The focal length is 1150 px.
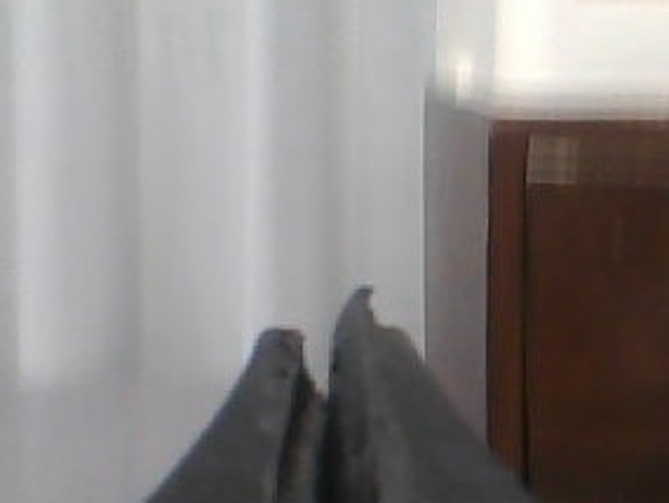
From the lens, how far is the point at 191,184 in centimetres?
80.1

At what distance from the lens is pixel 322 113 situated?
0.792 m

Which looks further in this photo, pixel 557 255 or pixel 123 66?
pixel 123 66

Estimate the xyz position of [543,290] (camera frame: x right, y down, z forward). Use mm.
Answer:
(67, 12, 374)

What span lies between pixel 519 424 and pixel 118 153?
0.479 m

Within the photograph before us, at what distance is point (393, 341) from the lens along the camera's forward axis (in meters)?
0.115

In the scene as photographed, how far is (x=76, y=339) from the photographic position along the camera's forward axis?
0.825 meters

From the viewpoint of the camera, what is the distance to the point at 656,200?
0.368 meters

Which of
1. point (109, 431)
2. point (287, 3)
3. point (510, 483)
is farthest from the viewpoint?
point (287, 3)

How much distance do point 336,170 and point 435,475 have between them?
2.359 feet

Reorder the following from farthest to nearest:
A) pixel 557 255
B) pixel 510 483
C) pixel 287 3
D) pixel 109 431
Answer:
pixel 287 3 > pixel 109 431 > pixel 557 255 > pixel 510 483

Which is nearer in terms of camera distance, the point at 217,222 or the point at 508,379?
the point at 508,379

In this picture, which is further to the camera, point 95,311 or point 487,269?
point 95,311

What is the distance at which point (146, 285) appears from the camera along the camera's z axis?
817mm

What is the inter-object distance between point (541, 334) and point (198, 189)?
461mm

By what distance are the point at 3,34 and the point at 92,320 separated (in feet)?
0.685

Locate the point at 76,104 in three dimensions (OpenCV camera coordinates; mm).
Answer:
(-178, -101, 789)

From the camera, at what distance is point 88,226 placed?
0.807 m

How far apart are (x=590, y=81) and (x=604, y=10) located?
2.3 centimetres

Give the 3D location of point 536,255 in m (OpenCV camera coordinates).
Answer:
(0.065, 0.001, 0.372)

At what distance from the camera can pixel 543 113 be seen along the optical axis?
36.6 cm

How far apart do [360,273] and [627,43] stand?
46.6 cm

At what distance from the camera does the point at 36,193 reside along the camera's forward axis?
80.2 cm
